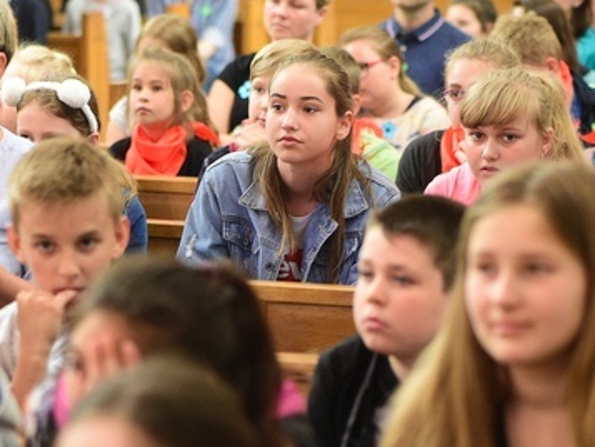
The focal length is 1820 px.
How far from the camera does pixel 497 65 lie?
5.37 metres

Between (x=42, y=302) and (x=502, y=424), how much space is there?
98 centimetres

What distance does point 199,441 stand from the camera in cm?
179

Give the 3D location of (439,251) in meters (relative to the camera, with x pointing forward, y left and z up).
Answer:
(2.68, -0.21, -0.04)

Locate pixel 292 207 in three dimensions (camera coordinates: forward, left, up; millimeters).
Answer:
(4442, 12, 39)

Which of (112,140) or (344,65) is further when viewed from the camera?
(112,140)

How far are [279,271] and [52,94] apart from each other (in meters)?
0.77

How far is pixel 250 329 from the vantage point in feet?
7.33

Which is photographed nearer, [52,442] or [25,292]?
[52,442]

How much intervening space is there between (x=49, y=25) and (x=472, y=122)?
270 inches

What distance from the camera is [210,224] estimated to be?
4453mm

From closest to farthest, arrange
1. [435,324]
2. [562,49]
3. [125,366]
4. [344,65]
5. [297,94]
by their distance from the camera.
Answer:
1. [125,366]
2. [435,324]
3. [297,94]
4. [344,65]
5. [562,49]

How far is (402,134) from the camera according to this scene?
21.0 ft

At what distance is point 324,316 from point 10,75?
165 cm

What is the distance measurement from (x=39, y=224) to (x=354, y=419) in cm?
67

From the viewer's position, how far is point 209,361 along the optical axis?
218cm

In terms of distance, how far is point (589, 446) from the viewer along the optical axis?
220 centimetres

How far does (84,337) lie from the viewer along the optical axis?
2144 millimetres

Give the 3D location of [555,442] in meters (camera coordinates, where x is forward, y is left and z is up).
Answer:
(2.28, -0.32, -0.27)

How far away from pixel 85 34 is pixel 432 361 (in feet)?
24.4

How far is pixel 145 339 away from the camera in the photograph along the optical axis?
2.15 metres

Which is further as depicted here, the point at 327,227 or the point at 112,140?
the point at 112,140

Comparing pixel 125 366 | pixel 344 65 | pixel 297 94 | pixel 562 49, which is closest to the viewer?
pixel 125 366
